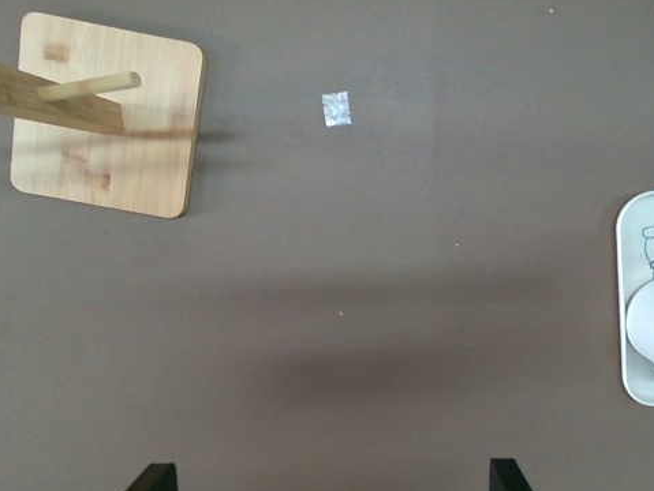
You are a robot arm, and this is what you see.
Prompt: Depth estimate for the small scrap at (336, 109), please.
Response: around 0.497m

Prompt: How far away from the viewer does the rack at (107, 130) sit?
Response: around 0.486m

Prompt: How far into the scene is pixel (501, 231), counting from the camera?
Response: around 0.501m

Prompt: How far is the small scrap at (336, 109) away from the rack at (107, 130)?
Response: around 0.204m

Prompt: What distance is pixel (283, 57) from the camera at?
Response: around 0.495m

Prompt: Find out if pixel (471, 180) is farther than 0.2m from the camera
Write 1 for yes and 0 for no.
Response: 1

